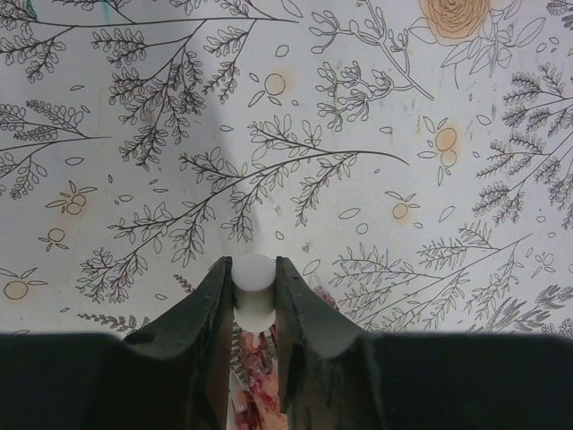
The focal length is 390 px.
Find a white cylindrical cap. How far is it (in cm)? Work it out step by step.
Position in the image: (253, 268)
Edge pixels: (253, 254), (253, 332)
Apparent span = 332 - 254 = 78 px
Physical span ≈ 2.8 cm
Distance = focal length · physical span / apparent span = 390 · 2.8 / 78 = 14.0 cm
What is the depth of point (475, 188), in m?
0.206
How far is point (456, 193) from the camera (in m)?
0.202
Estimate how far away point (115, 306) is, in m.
0.166
